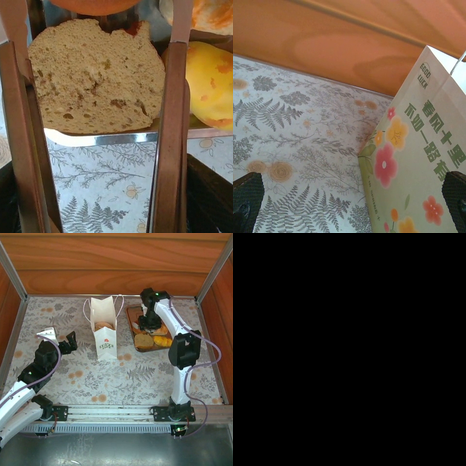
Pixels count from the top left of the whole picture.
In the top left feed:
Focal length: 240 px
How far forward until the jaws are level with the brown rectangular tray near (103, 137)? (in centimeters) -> About 10.3 centimeters.
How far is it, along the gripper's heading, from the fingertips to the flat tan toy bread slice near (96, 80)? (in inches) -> About 3.7 inches.
